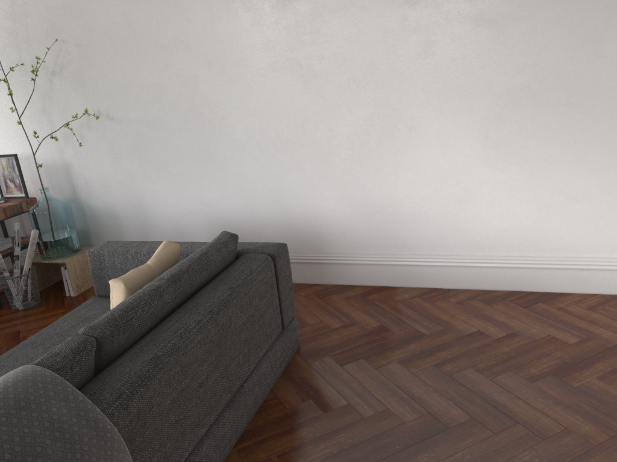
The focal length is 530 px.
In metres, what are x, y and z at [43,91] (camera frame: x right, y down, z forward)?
(-2.11, -1.20, 4.24)

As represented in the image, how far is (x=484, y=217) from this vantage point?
3.47 m

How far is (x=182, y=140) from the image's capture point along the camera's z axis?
3.99 meters

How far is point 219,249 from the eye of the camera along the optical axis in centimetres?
261

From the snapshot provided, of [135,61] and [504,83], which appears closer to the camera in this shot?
[504,83]

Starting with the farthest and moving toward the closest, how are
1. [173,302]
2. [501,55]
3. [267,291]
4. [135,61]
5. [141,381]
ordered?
[135,61] > [501,55] > [267,291] > [173,302] > [141,381]

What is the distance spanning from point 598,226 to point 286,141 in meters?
2.07

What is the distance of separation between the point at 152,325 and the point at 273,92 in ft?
6.84

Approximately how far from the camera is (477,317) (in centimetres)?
325

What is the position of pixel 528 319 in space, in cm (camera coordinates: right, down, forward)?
(130, 46, 316)

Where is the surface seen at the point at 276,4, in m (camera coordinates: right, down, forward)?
(-0.20, -1.54, 3.44)

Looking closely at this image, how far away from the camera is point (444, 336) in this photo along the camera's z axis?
307 centimetres

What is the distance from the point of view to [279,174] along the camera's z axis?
383 centimetres

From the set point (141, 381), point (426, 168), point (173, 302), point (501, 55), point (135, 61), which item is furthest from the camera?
point (135, 61)

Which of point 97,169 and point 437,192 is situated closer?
point 437,192

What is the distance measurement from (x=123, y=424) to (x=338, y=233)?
2.40m

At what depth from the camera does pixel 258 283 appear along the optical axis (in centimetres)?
261

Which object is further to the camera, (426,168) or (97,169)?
(97,169)

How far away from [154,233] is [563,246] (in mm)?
3036

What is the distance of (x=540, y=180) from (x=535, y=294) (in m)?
0.74

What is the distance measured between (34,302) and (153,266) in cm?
237

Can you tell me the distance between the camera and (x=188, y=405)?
6.63 ft

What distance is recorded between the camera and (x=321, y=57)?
3.46 metres
